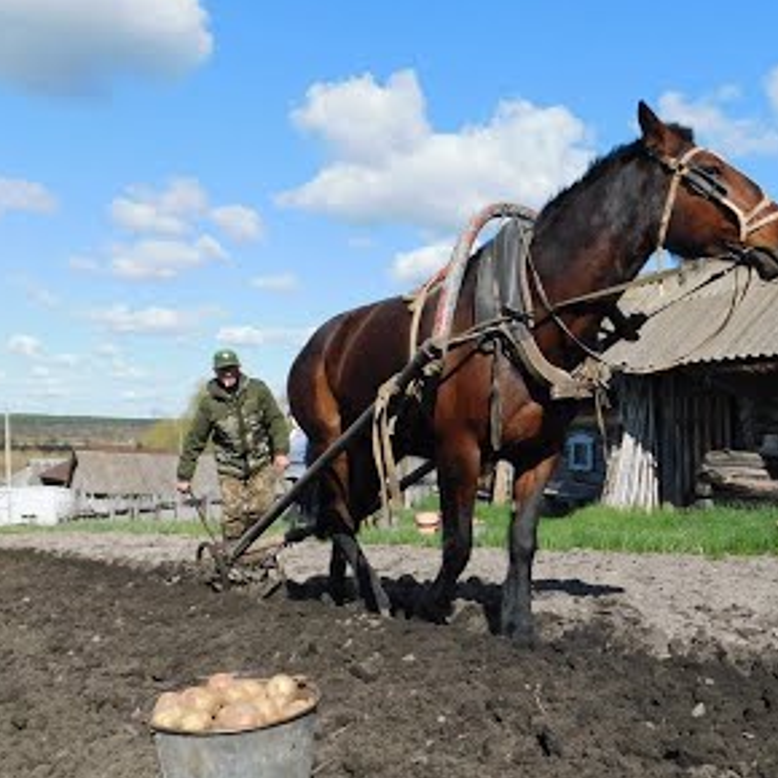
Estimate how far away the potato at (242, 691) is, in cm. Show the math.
Edges: (225, 690), (263, 685)
Actual span ≈ 11.9 cm
Span in pixels = sqrt((263 - 225)^2 + (690 - 685)^2) = 38 px
Focal length ≈ 1050 px
Distance = focal length * actual span / span in pixels = 1050 * 11.9 / 38 = 328.8 cm
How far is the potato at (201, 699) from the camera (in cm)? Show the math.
Edges: (181, 695), (221, 702)
Actual span ≈ 12.4 cm
Span in pixels = sqrt((221 - 181)^2 + (702 - 695)^2) = 41 px
Distance = focal length * actual span / span in pixels = 1050 * 12.4 / 41 = 317.6 cm
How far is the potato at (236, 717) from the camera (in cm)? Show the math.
Edges: (214, 720), (264, 714)
Actual span ≈ 14.8 cm
Span in pixels = sqrt((264 - 214)^2 + (720 - 714)^2) = 50 px
Distance = focal length * actual span / span in pixels = 1050 * 14.8 / 50 = 310.8 cm
